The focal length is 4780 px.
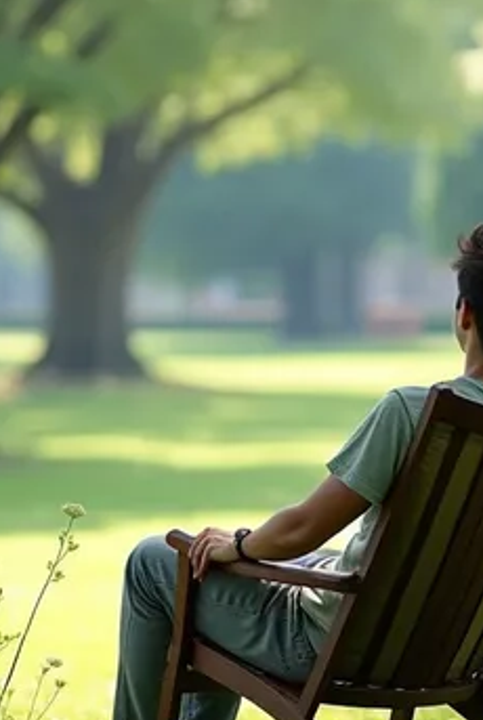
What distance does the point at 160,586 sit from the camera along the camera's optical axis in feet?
41.4

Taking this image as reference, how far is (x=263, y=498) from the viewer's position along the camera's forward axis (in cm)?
4403

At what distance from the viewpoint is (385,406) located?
11486 millimetres

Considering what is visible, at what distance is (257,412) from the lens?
77346 mm

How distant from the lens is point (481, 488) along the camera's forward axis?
1164 cm

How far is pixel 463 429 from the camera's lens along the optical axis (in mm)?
11399

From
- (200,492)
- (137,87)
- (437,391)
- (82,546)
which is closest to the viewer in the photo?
(437,391)

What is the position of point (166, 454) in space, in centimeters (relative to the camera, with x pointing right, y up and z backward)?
(-90, -114, -5761)

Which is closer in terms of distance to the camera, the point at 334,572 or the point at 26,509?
the point at 334,572

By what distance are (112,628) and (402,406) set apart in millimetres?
15381

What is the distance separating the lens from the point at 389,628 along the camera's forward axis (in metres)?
11.9

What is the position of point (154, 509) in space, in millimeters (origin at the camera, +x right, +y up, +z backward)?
(-775, -1326, -42576)

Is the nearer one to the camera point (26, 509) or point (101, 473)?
point (26, 509)

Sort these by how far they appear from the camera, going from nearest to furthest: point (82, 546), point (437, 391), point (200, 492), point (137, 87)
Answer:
1. point (437, 391)
2. point (82, 546)
3. point (200, 492)
4. point (137, 87)

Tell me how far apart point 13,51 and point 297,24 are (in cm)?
2532

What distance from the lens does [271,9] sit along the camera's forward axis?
79.3 m

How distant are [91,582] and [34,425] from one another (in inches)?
1518

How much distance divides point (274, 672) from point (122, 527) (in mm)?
27377

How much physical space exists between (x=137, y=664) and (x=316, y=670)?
99 centimetres

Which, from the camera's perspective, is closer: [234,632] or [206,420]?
[234,632]

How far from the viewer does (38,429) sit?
68255 millimetres

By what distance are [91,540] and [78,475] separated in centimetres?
1339

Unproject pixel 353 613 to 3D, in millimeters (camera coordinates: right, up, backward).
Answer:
(274, -620, -11684)
